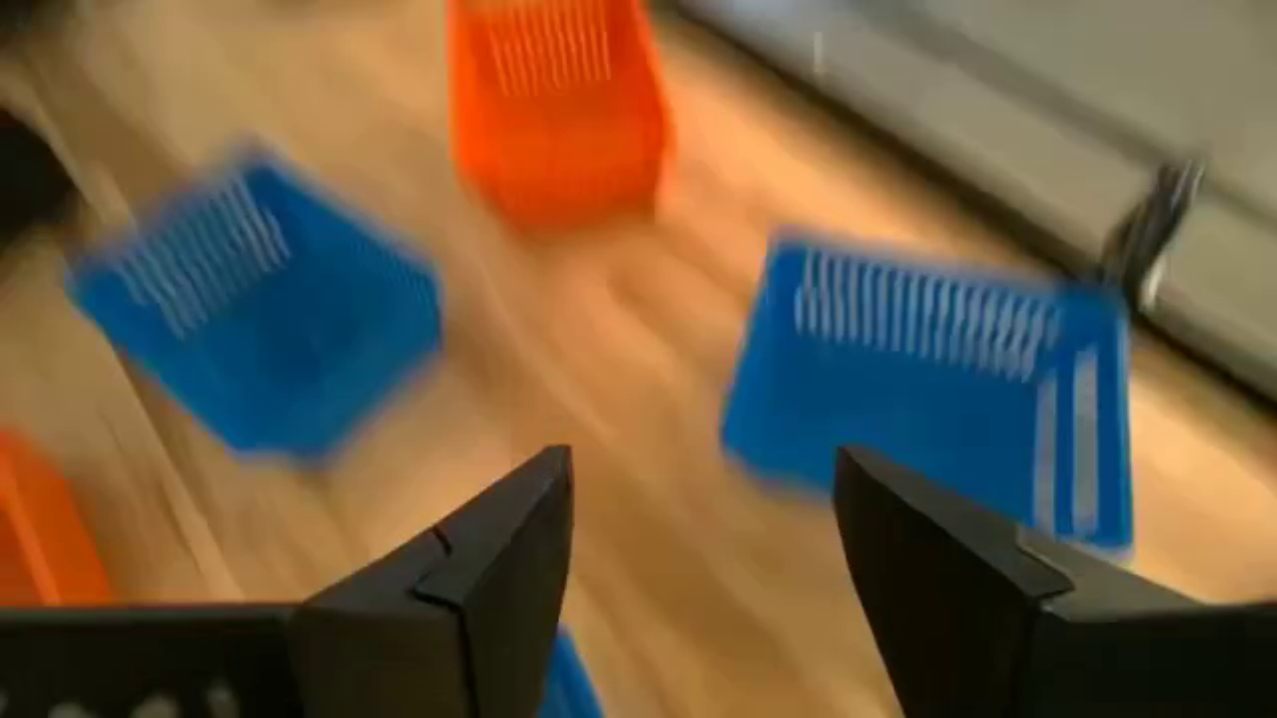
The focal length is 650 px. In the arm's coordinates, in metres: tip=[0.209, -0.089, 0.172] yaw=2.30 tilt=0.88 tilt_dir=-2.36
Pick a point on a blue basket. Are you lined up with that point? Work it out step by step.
Blue basket: pixel (254, 296)
Going straight down, the gripper lands at: (701, 622)
Gap right in the image ≈ -0.239 m
Gap up in the image ≈ 0.166 m
Image right, in the arm's axes = (cos(yaw), sin(yaw)) = (cos(2.30), sin(2.30)) = (-0.666, 0.746)
Image up, in the arm's axes = (-sin(yaw), cos(yaw)) = (-0.746, -0.666)
Move = gap right * image right + gap up * image up = -0.239 * (-0.666, 0.746) + 0.166 * (-0.746, -0.666) = (0.035, -0.289) m
New position = tip + move = (0.209, -0.089) + (0.035, -0.289) = (0.244, -0.378) m
Length of the move = sqrt(0.035^2 + (-0.289)^2) = 0.291 m
Lined up (within 0.02 m)? 0.291 >= 0.02, so no
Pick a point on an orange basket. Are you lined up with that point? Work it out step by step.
Orange basket: pixel (561, 116)
Going straight down, the gripper lands at: (701, 622)
Gap right in the image ≈ -0.078 m
Gap up in the image ≈ 0.299 m
Image right, in the arm's axes = (cos(yaw), sin(yaw)) = (cos(2.30), sin(2.30)) = (-0.666, 0.746)
Image up, in the arm's axes = (-sin(yaw), cos(yaw)) = (-0.746, -0.666)
Move = gap right * image right + gap up * image up = -0.078 * (-0.666, 0.746) + 0.299 * (-0.746, -0.666) = (-0.171, -0.257) m
New position = tip + move = (0.209, -0.089) + (-0.171, -0.257) = (0.038, -0.346) m
Length of the move = sqrt((-0.171)^2 + (-0.257)^2) = 0.309 m
Lined up (within 0.02 m)? 0.309 >= 0.02, so no
